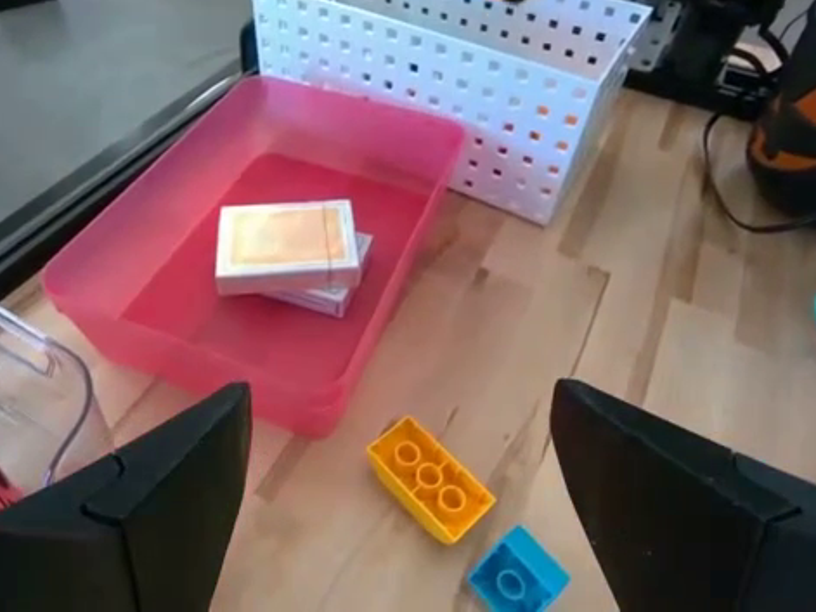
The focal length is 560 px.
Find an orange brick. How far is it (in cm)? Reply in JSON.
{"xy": [433, 482], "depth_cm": 29.3}
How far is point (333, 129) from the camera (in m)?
0.461
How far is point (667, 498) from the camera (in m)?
0.073
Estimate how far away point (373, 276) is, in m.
0.406
